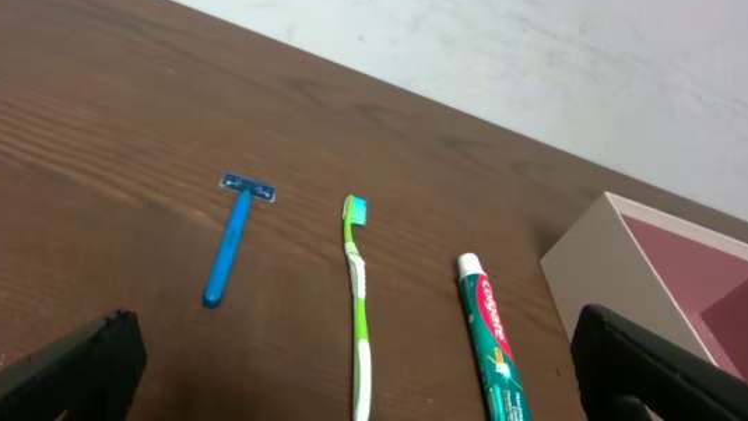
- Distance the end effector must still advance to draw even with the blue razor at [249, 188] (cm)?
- Around 24.4 centimetres forward.
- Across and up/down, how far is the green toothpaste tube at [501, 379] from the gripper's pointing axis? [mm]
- The gripper should go 98 millimetres to the right and 174 millimetres down.
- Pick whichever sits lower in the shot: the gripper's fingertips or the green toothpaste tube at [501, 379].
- The green toothpaste tube at [501, 379] is lower in the shot.
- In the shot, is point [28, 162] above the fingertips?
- Yes.
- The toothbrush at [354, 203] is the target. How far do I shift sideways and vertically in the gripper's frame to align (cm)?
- The alignment correction needed for the toothbrush at [354, 203] in the end effector's frame is 0.6 centimetres to the right and 11.9 centimetres down.
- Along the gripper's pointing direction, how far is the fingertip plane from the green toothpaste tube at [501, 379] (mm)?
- 129 millimetres.
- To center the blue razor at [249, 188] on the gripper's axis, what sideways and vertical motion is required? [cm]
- Aligning the claw with the blue razor at [249, 188] in gripper coordinates takes 7.7 centimetres to the left and 9.8 centimetres down.
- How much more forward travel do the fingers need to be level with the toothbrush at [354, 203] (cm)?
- Roughly 25.6 centimetres ahead of the tips.
